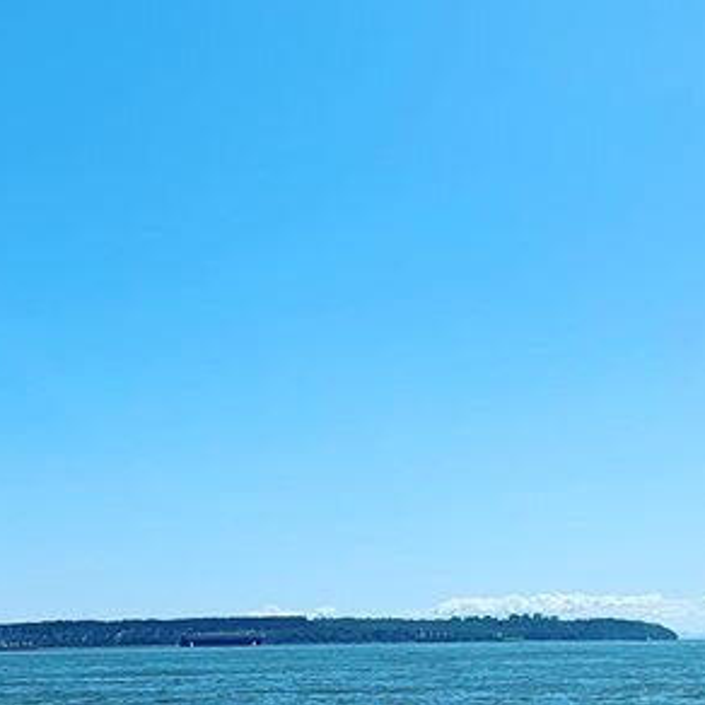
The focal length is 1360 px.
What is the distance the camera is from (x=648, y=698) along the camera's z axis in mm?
46296

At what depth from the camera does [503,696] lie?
48.7 meters

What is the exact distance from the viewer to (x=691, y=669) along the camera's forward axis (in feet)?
238

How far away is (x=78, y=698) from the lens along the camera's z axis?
170ft

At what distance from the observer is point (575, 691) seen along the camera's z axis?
170ft

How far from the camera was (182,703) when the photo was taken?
154 feet

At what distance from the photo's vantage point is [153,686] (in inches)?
2341

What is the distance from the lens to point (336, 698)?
48.2 metres
